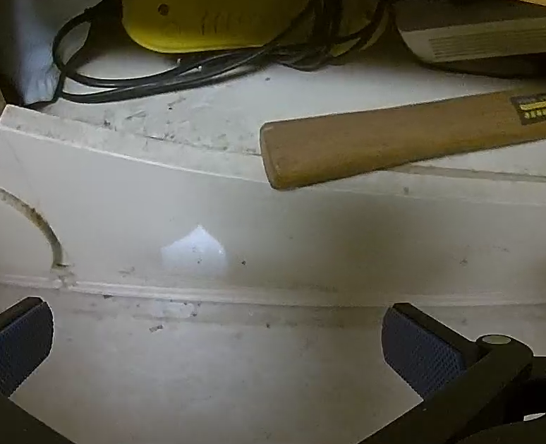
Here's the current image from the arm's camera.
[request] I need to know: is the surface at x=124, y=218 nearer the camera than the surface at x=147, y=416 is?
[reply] Yes
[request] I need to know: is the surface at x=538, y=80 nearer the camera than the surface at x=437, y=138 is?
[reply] No
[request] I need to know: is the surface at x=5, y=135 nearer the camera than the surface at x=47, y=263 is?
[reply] Yes
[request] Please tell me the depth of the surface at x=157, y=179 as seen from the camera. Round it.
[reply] 25 centimetres.
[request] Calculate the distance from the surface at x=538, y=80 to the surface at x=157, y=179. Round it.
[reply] approx 24 centimetres
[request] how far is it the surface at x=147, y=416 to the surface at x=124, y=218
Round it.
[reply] Estimated: 18 centimetres.
